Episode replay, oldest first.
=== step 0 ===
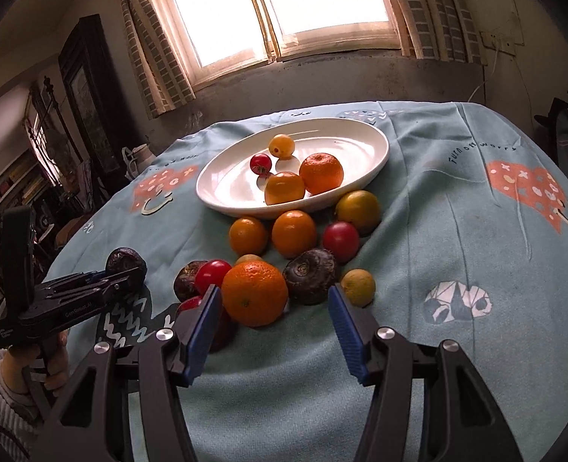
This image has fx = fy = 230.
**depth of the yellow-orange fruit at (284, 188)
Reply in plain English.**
Around 21.7 cm.

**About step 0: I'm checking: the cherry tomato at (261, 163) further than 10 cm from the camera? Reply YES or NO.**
YES

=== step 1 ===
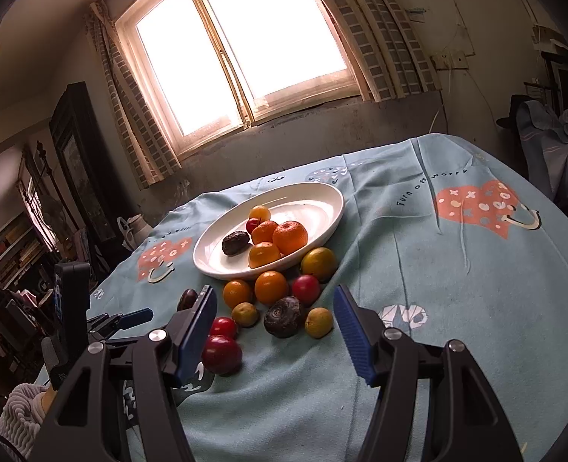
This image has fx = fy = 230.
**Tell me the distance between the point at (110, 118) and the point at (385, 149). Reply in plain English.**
Approximately 168.9 cm.

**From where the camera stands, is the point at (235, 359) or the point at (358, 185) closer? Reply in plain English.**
the point at (235, 359)

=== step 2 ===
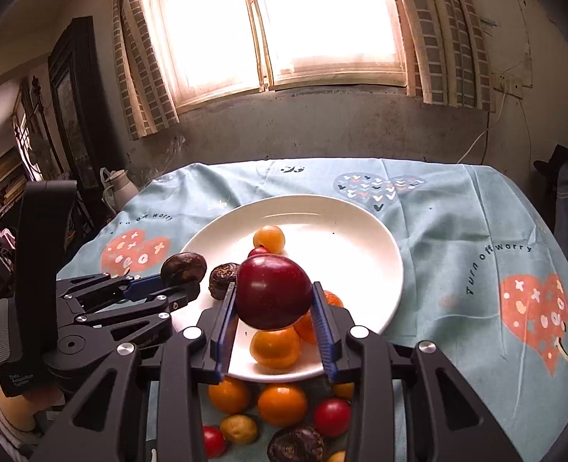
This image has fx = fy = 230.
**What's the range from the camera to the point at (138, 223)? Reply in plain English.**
40.5 cm or so.

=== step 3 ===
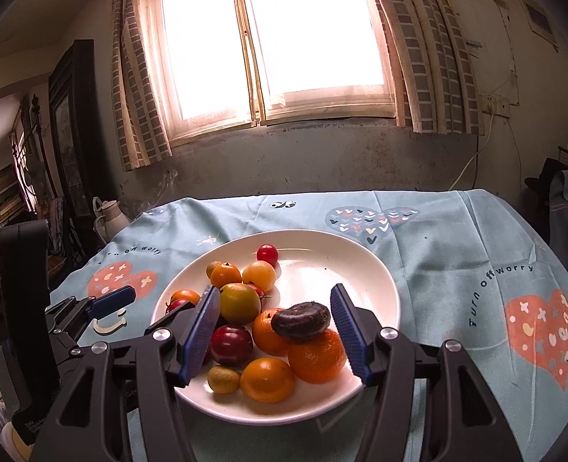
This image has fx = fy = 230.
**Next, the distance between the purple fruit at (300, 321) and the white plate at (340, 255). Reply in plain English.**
Straight line: 14.9 cm.

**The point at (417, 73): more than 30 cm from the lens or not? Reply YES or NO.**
YES

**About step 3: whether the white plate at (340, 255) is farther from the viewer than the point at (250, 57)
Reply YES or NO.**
NO

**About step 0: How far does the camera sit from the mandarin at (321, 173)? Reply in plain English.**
Roughly 22.1 cm from the viewpoint.

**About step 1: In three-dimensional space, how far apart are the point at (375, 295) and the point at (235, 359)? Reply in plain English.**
About 14.4 cm, straight-line.

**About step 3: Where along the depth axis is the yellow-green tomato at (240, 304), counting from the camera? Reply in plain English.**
It's about 20.0 cm away.

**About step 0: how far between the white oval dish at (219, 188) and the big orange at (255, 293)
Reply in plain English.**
Around 21.6 cm, point to point.

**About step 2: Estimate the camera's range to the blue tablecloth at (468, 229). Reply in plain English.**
Close to 24.3 cm.

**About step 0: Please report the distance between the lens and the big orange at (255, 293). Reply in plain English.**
Close to 13.7 cm.

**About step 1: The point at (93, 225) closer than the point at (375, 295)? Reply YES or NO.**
NO

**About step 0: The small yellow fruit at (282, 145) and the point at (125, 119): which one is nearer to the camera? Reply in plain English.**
The small yellow fruit at (282, 145) is closer.

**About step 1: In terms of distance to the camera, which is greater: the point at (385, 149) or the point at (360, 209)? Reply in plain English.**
The point at (385, 149) is the farther one.

